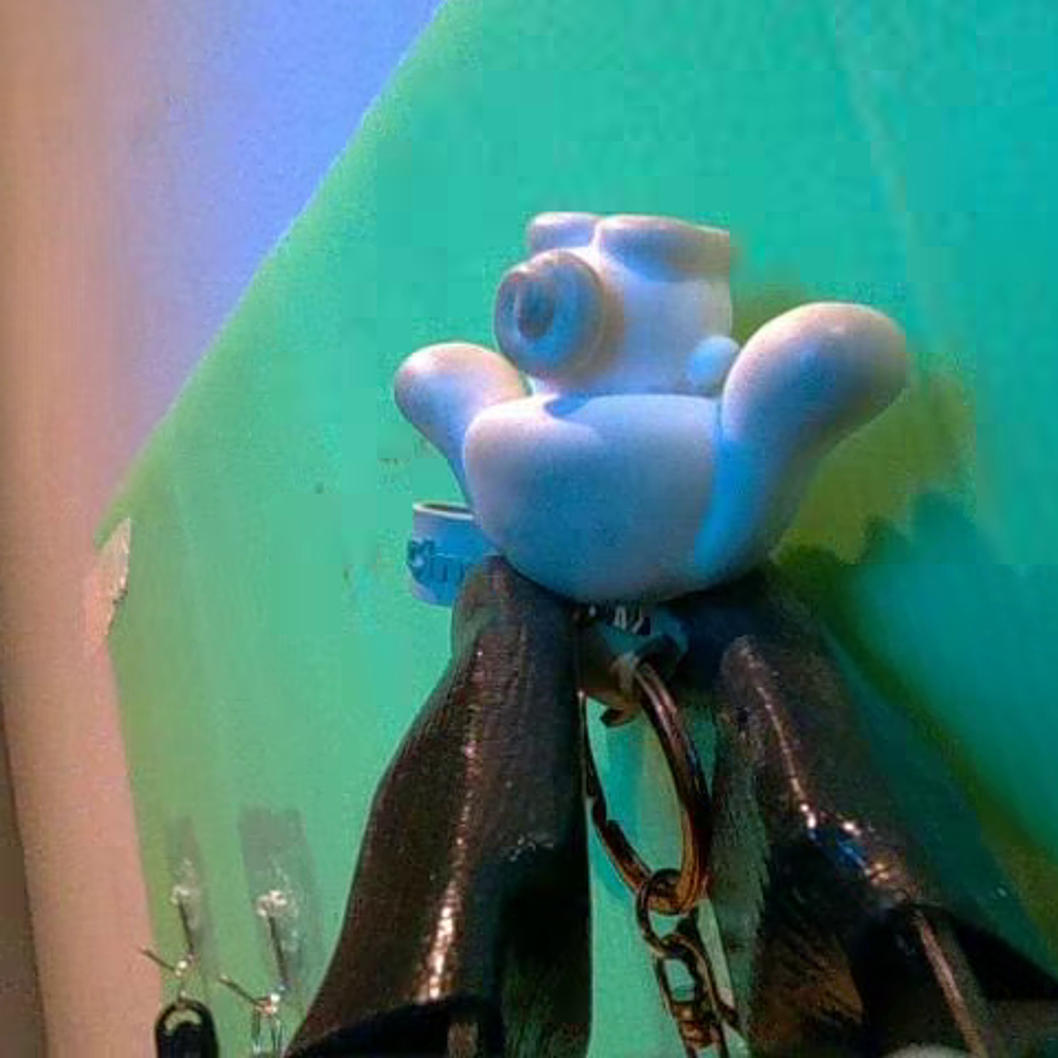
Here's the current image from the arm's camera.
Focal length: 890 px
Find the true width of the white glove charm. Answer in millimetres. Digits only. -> 36
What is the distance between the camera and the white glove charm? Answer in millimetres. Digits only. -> 83
